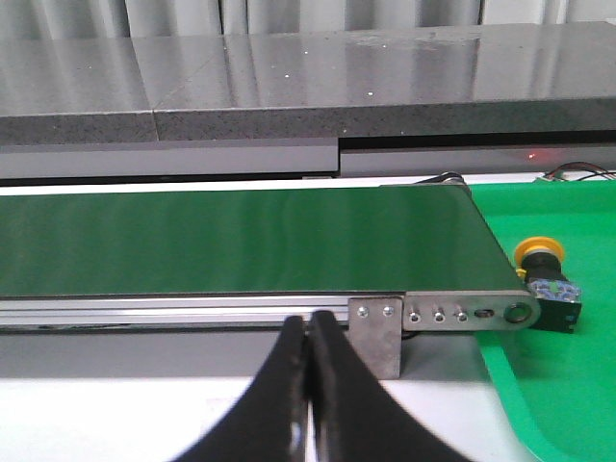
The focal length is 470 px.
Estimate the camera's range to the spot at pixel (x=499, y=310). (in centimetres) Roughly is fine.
The spot at pixel (x=499, y=310) has a depth from the camera of 29 centimetres.
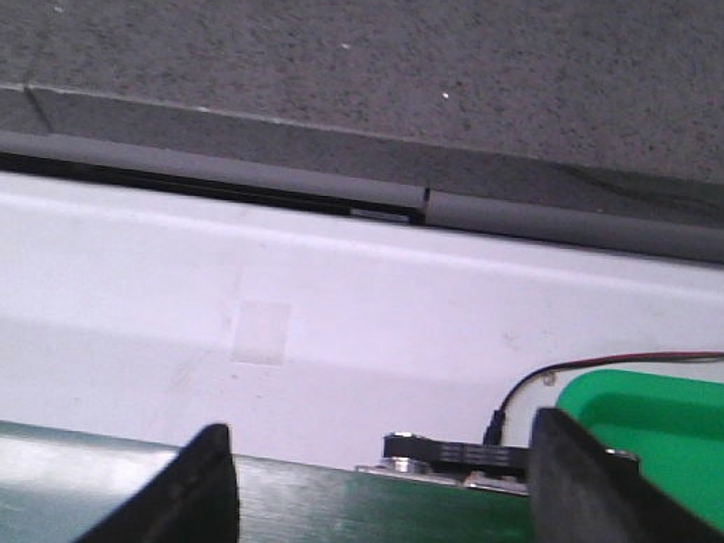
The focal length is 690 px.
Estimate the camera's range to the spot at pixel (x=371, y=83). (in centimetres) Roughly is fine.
The spot at pixel (x=371, y=83) has a depth from the camera of 39 centimetres.
